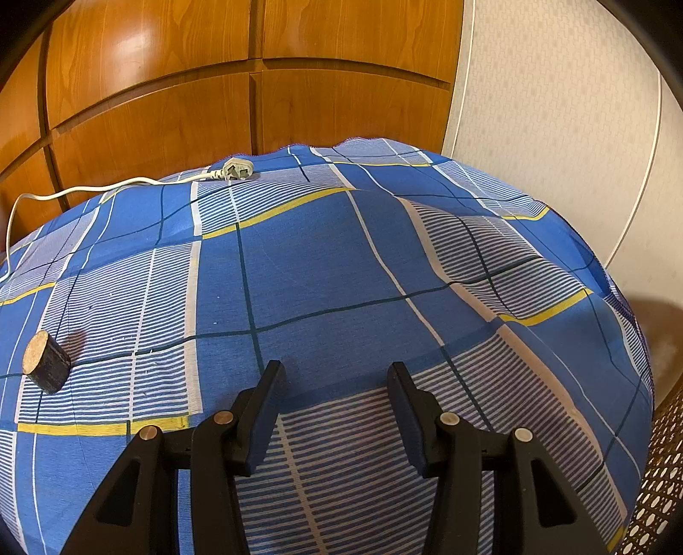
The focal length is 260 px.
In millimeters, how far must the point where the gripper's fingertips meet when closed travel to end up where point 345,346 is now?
13

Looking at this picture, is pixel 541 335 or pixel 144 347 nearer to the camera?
pixel 144 347

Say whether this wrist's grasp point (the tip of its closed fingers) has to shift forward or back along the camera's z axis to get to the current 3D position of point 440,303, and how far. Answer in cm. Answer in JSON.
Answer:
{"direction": "forward", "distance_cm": 3.3}

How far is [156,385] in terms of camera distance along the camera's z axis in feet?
0.355

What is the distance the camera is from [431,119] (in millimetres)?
430

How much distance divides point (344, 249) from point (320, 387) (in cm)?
10.7

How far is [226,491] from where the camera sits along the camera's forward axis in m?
0.045

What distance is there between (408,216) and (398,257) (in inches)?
1.41

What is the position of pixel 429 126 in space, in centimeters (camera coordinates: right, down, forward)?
(19.6, -35.9, 44.1)

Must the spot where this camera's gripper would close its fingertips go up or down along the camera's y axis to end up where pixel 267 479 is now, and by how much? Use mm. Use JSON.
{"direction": "down", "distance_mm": 38}

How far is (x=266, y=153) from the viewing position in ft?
1.247

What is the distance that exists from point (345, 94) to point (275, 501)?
50.3 cm

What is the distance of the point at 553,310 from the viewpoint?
0.159 m

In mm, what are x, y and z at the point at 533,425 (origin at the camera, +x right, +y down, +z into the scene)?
(99, 64, 92)

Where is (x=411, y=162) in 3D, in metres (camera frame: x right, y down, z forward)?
(0.121, -0.218, 0.372)

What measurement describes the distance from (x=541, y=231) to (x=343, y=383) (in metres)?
0.344

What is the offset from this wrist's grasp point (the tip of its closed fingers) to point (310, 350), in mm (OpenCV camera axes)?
(-14, -9, 4)

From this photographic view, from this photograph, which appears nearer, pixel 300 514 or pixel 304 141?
pixel 300 514

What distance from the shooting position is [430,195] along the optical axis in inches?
11.39

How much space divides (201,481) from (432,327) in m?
0.139

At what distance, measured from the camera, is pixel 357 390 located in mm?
119

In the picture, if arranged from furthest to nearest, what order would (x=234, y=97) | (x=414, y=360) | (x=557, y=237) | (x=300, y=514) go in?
(x=234, y=97)
(x=557, y=237)
(x=414, y=360)
(x=300, y=514)

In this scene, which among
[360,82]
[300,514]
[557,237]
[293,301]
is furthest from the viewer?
[360,82]

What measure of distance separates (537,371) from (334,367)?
4.37 inches

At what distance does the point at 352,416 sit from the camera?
4.30 inches

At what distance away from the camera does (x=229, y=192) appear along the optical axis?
0.696ft

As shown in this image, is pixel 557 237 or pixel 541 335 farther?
pixel 557 237
